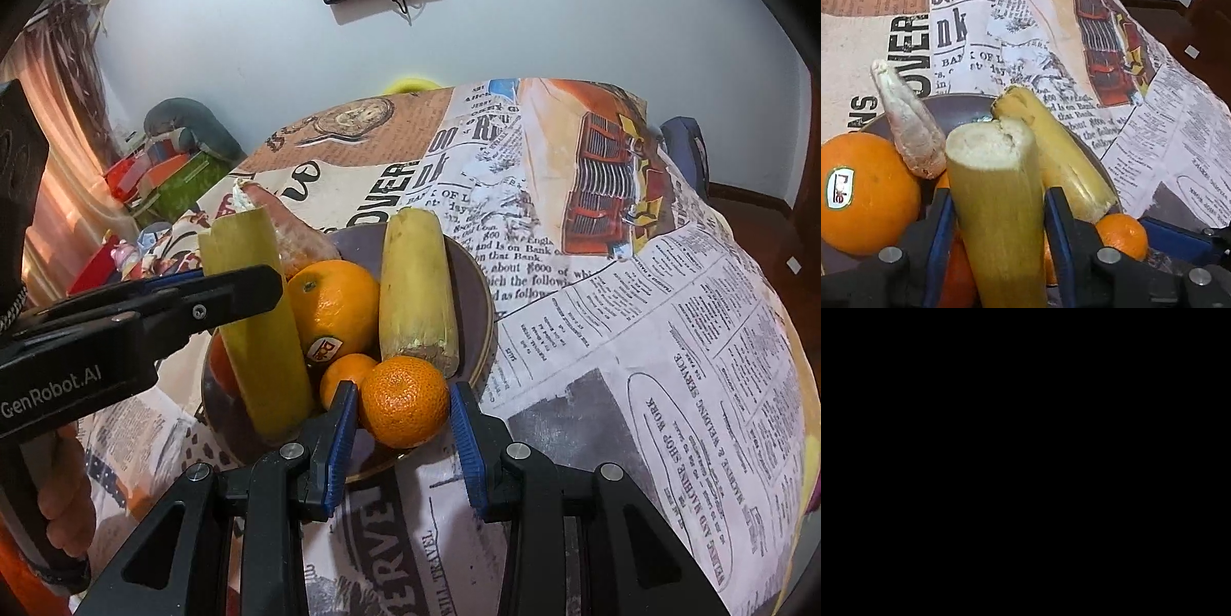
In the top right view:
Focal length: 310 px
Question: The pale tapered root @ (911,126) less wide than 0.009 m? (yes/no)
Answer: No

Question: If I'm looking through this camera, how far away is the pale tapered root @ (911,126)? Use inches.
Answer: Roughly 5.1 in.

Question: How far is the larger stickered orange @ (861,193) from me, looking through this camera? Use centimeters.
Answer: 13.1 cm, roughly.

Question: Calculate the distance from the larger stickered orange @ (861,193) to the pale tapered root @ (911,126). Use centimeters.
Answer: Roughly 4.2 cm.

